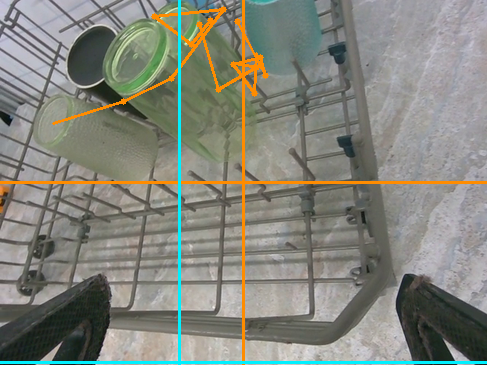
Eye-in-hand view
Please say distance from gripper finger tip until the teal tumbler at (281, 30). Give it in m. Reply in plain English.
0.25m from the fingertips.

